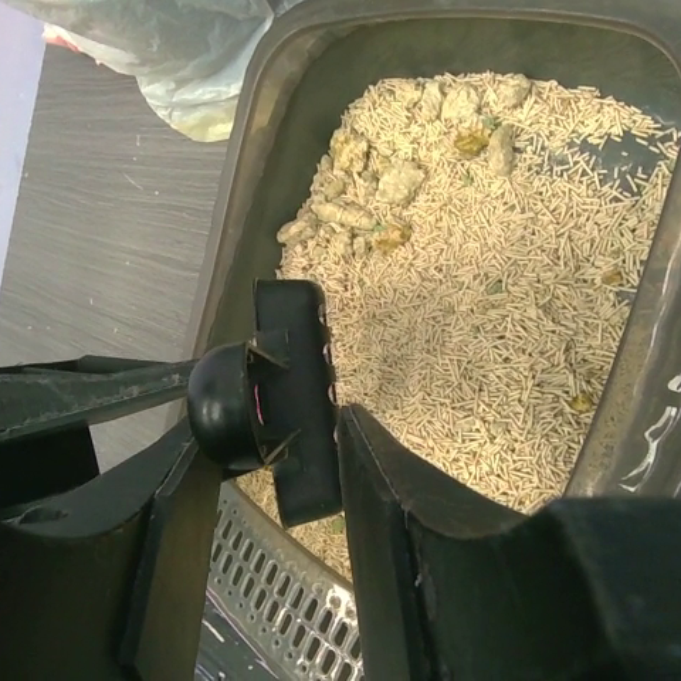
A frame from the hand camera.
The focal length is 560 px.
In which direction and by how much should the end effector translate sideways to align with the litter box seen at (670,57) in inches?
From here, 4.6 inches to the right.
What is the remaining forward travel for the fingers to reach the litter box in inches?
Approximately 3.6 inches.
